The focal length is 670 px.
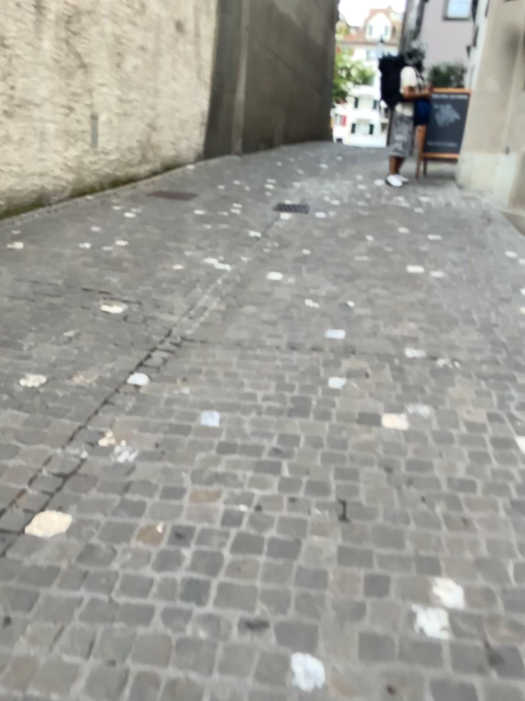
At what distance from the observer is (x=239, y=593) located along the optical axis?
1.79 metres

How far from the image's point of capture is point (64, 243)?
4852 millimetres

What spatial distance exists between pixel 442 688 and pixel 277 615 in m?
0.43

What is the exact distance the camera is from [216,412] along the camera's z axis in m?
2.75

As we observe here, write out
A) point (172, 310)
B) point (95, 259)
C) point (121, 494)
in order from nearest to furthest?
point (121, 494) < point (172, 310) < point (95, 259)

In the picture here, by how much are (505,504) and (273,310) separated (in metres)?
2.03

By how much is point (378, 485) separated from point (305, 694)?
902mm

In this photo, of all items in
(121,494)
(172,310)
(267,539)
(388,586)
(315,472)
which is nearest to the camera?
(388,586)

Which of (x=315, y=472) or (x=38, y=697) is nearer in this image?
(x=38, y=697)

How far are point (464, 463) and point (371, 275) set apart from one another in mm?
2480

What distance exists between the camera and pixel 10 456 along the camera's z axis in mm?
2367

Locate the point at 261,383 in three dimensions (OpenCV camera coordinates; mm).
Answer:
(-7, 148, 3023)

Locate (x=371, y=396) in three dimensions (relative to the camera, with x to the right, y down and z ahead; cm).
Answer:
(48, 20, 294)

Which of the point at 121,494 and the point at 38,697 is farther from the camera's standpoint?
the point at 121,494

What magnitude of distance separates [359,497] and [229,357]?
4.07 feet

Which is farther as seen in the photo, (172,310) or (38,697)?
(172,310)

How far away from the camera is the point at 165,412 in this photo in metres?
2.73

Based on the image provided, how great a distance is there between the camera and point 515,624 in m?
1.71

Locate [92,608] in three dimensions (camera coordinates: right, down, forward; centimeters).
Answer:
(-44, 67, 172)

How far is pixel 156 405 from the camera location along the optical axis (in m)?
2.78

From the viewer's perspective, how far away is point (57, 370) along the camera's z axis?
299 cm

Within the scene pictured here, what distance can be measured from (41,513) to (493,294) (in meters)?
3.29

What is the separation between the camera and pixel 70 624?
1673mm
